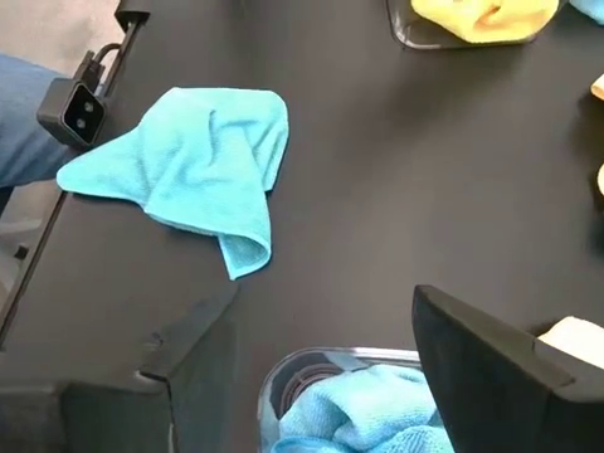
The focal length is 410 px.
Closer to the jaws, the yellow cloth located at column 486, row 20 or is it the blue towel located at column 193, row 164?
Answer:
the blue towel
